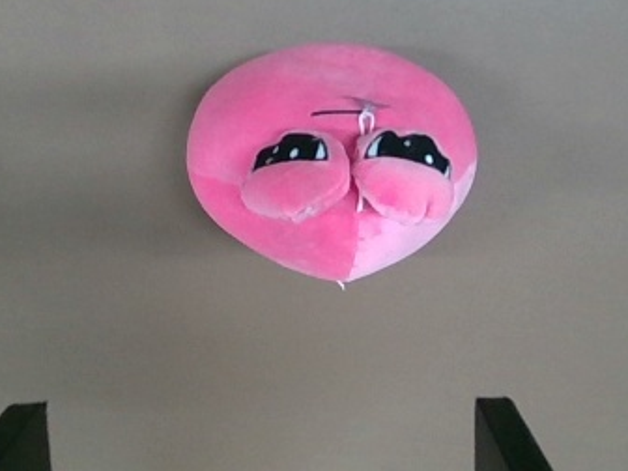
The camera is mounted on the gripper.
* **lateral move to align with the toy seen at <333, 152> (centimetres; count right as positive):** +2.5
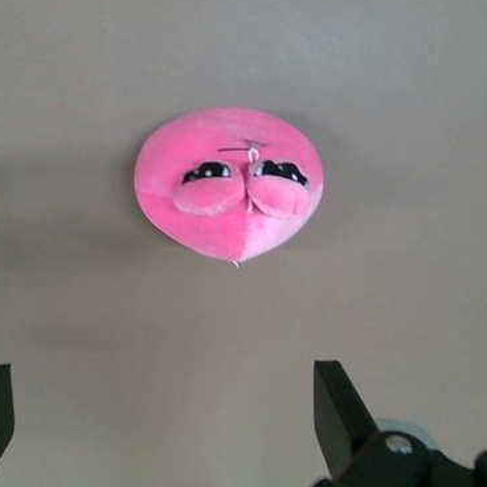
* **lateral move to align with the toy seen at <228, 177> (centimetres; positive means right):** +3.8
